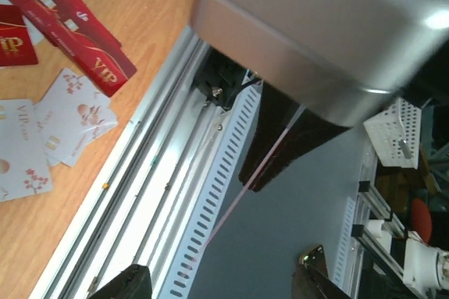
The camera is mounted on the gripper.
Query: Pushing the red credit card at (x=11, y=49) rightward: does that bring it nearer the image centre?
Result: Yes.
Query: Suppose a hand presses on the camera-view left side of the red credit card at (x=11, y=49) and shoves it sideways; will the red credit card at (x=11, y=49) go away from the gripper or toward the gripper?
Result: Toward the gripper.
